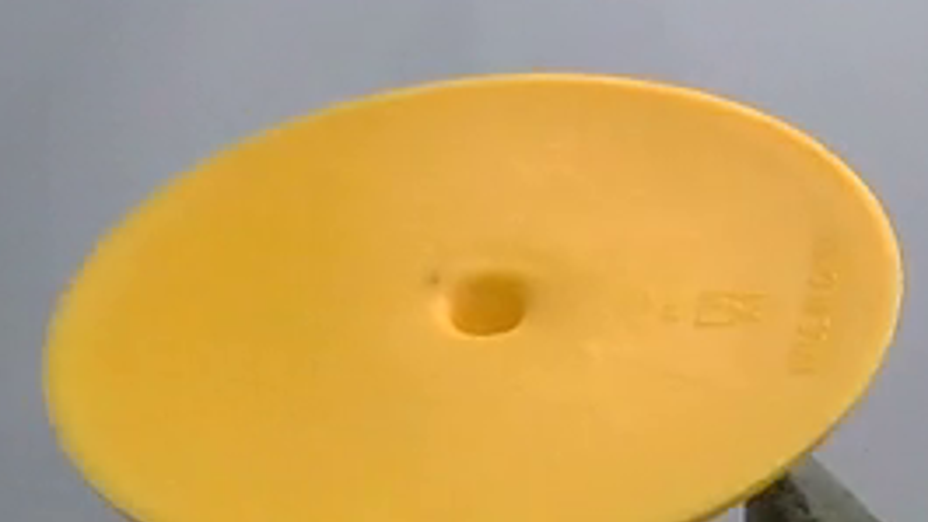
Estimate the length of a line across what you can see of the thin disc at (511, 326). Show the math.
Actual size: about 7.6 cm
Edges: (50, 404), (899, 262)
Apparent size = sqrt((899 - 50)^2 + (404 - 262)^2) = 861 px
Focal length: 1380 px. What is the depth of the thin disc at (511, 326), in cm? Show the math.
Depth = focal length * actual size / apparent size = 1380 * 7.6 / 861 = 12.2 cm
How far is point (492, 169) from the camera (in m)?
0.142
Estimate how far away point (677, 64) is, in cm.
69.0
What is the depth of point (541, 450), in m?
0.111
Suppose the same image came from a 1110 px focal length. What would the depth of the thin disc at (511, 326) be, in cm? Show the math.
Depth = focal length * actual size / apparent size = 1110 * 7.6 / 861 = 9.8 cm
